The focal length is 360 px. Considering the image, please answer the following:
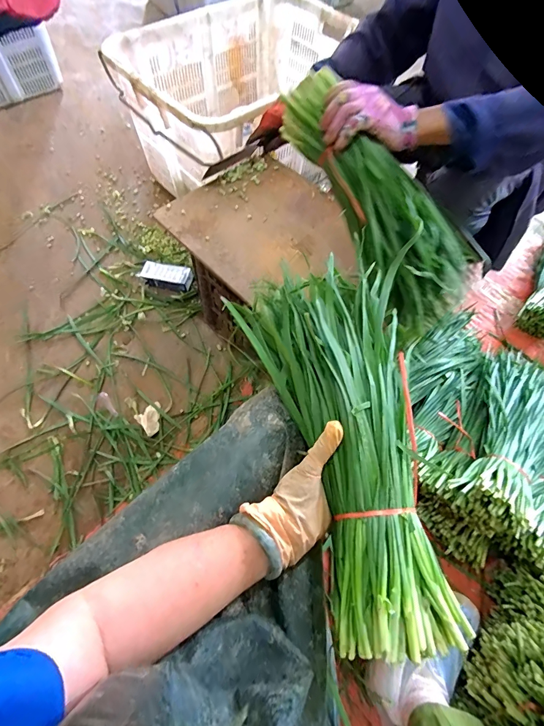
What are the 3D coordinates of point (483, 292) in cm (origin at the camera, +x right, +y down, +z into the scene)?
(62.4, -20.9, 106.3)

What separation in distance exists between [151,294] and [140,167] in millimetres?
572

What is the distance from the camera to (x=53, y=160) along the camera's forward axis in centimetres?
124.8

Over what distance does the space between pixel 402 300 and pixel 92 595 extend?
20.60 inches

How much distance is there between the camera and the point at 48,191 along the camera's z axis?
1156 mm

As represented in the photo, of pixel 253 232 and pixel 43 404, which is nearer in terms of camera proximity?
pixel 253 232

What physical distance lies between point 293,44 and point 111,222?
88.2 cm

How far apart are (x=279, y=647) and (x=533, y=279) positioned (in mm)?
1206

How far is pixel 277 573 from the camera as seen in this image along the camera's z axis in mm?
335

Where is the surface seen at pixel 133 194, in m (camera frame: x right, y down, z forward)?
(-0.460, -0.559, 1.197)

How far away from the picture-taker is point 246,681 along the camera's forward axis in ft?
1.04

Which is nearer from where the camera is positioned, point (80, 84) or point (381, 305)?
point (381, 305)

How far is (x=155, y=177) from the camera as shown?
3.971 feet

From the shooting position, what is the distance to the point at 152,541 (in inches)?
14.29

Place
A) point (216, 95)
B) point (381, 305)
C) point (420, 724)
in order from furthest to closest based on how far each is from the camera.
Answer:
point (216, 95)
point (420, 724)
point (381, 305)

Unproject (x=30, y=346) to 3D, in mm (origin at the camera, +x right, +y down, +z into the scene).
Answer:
(-613, -43, 912)

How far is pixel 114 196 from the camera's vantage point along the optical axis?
1.18 metres

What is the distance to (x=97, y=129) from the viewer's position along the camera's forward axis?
4.422 ft

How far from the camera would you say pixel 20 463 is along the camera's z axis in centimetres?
78.7

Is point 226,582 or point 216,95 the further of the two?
point 216,95

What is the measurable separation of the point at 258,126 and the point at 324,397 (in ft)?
2.56

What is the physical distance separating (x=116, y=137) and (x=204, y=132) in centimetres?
71.9

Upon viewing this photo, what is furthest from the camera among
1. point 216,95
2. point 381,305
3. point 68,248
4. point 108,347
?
point 216,95
